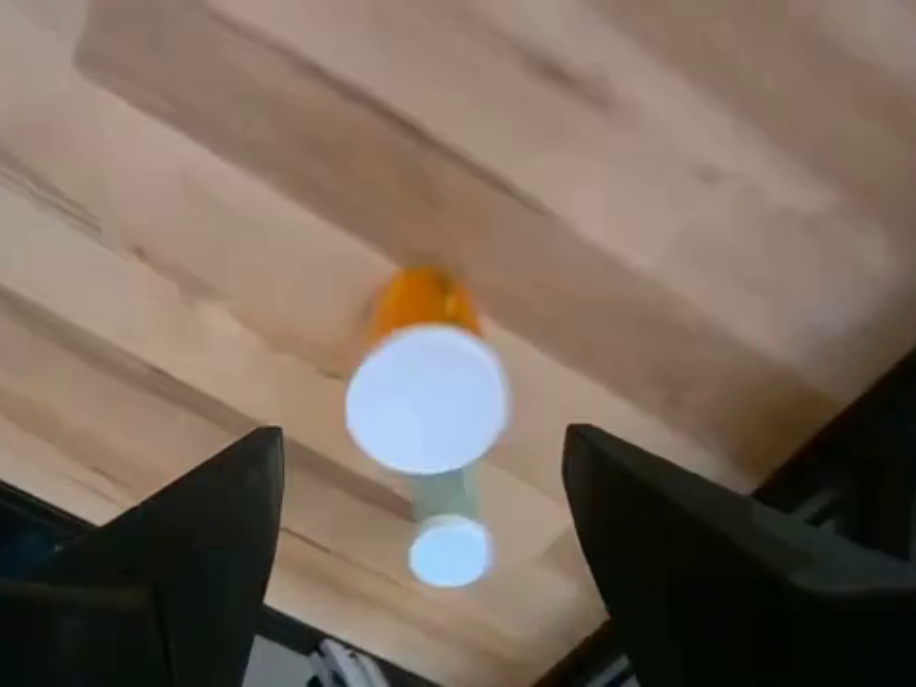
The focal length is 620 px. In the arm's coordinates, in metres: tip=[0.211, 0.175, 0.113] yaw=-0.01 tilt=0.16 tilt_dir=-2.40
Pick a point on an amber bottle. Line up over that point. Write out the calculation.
Amber bottle: pixel (426, 390)
Where the gripper would land: (446, 235)
Offset right in the picture: about -0.003 m
Offset up in the picture: about -0.024 m
Picture right, in the arm's axes = (cos(yaw), sin(yaw)) = (cos(-0.01), sin(-0.01)) = (1.000, -0.010)
Picture up, in the arm's axes = (-sin(yaw), cos(yaw)) = (0.010, 1.000)
Move = offset right * picture right + offset up * picture up = -0.003 * (1.000, -0.010) + (-0.024) * (0.010, 1.000) = (-0.003, -0.024) m
Goal = tip + move = (0.211, 0.175) + (-0.003, -0.024) = (0.208, 0.151) m
Length of the move = sqrt((-0.003)^2 + (-0.024)^2) = 0.024 m
Already lined up (within 0.02 m)? 0.024 >= 0.02, so no
